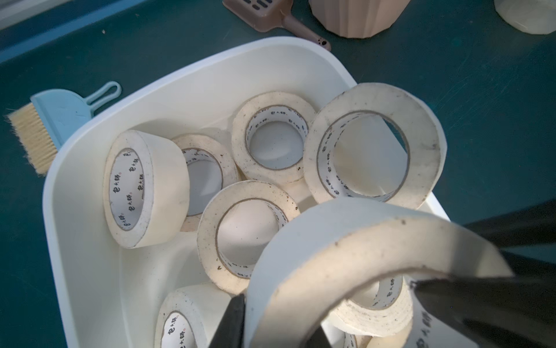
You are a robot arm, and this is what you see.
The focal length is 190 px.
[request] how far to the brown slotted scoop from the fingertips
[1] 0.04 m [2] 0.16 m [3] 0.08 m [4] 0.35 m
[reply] 4
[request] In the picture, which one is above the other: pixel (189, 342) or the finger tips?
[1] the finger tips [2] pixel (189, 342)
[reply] 1
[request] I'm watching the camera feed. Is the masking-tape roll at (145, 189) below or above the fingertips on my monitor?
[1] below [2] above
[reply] 2
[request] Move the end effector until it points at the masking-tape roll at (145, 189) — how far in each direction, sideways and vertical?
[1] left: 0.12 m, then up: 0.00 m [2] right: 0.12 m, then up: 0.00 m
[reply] 1
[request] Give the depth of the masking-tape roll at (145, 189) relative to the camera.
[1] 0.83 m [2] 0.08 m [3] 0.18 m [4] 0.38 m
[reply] 3
